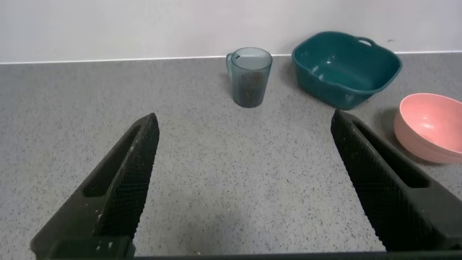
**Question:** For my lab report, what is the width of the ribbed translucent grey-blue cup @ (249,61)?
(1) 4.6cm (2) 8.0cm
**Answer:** 2

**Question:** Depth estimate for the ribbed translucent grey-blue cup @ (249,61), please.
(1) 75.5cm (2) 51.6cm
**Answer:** 2

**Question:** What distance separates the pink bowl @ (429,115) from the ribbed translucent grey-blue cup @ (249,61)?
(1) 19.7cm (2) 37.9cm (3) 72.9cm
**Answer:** 2

